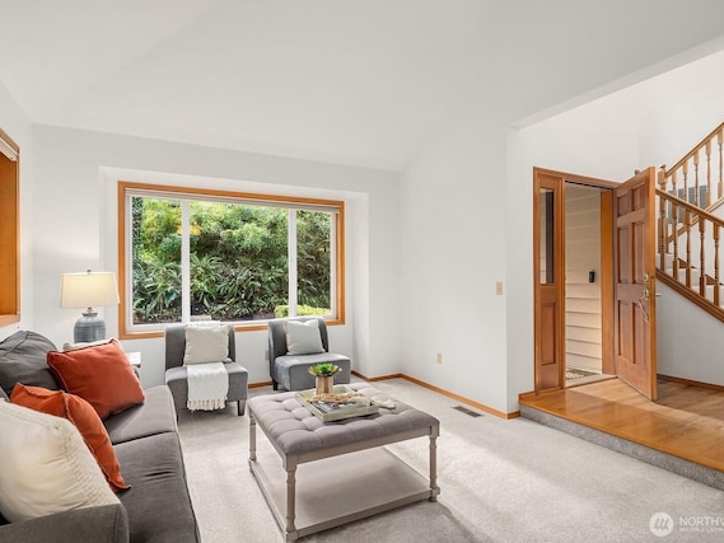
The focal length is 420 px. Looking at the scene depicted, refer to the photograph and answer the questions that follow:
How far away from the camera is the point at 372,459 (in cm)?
274

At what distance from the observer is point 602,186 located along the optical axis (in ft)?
14.2

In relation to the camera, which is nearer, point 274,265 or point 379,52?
point 379,52

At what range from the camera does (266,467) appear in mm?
2661

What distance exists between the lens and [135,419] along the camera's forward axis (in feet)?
7.48

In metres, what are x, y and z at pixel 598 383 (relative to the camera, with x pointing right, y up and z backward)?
(2.36, -1.12, -4.24)

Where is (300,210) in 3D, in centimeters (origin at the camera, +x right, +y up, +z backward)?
(-73, 73, -504)

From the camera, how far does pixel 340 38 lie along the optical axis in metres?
3.31

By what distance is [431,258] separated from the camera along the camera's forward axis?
4527 millimetres

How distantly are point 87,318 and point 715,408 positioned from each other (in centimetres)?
505

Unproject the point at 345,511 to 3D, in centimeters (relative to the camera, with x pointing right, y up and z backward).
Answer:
(-8, -122, -215)

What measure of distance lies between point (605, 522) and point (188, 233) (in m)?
4.17

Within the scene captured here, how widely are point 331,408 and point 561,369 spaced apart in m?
2.69

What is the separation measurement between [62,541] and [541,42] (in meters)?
3.94

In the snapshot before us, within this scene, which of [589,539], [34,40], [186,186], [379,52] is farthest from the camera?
[186,186]

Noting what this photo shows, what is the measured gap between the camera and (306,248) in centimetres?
515

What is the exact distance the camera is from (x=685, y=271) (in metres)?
4.43

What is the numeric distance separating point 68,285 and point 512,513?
10.9 feet

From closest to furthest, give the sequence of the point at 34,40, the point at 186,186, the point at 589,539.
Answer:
1. the point at 589,539
2. the point at 34,40
3. the point at 186,186

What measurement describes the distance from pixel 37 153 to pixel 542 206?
434cm

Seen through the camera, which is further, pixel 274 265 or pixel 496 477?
pixel 274 265

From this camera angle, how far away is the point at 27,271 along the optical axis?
317cm

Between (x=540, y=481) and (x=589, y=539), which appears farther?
(x=540, y=481)
